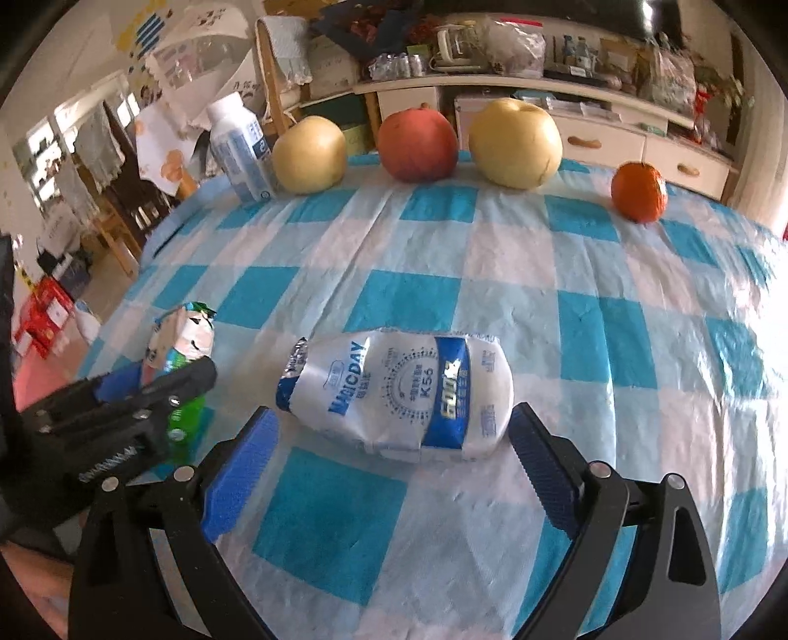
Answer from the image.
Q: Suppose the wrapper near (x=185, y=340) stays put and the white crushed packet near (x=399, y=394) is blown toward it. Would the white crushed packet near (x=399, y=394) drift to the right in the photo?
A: No
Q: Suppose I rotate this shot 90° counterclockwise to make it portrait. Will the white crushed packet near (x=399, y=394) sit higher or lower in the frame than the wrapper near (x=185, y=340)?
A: Higher
